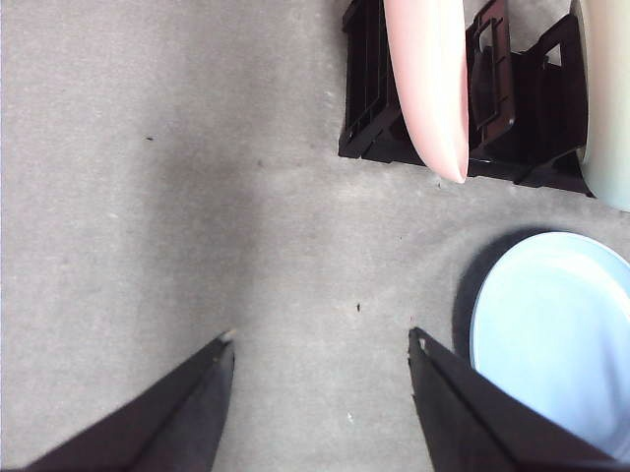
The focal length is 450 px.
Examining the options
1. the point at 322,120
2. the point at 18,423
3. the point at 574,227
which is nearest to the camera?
the point at 18,423

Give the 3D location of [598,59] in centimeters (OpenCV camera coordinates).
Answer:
(16.5, -10.6, 26.8)

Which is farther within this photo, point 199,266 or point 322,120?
point 322,120

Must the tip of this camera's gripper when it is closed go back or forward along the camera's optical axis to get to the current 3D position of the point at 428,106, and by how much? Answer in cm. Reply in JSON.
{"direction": "forward", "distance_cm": 10.4}

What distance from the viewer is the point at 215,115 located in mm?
315

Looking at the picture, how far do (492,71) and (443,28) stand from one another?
15.8 cm

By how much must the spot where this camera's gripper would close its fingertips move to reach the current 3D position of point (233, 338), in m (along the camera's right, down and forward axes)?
(-0.058, 0.037, 0.167)

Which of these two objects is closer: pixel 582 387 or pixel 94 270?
pixel 94 270

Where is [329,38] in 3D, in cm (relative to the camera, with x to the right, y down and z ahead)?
(0.5, -15.8, 35.9)

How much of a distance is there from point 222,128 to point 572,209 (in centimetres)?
31.4

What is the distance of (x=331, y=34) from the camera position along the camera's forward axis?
1.181ft

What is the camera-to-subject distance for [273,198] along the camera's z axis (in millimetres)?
317

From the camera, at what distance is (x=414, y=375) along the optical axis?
0.114 meters

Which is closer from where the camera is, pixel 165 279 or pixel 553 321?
pixel 165 279

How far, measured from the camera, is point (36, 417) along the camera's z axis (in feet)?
0.816

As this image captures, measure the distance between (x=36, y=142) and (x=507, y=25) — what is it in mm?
323

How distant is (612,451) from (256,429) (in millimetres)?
287

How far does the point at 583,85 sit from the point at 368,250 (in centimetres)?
19.2

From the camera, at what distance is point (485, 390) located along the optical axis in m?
0.088

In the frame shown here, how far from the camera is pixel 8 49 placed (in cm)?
28.1

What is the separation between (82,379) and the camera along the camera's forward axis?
0.259 metres

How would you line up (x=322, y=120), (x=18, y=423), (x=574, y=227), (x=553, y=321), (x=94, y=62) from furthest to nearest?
(x=574, y=227) > (x=553, y=321) > (x=322, y=120) > (x=94, y=62) > (x=18, y=423)

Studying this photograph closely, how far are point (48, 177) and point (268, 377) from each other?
0.185 m

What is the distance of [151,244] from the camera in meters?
0.285

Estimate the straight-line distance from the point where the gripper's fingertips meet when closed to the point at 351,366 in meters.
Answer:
0.198

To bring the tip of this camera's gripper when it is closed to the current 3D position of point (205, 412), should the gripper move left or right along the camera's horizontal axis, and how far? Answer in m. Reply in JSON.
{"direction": "left", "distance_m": 0.027}

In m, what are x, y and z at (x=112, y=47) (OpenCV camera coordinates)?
(-0.141, -0.127, 0.302)
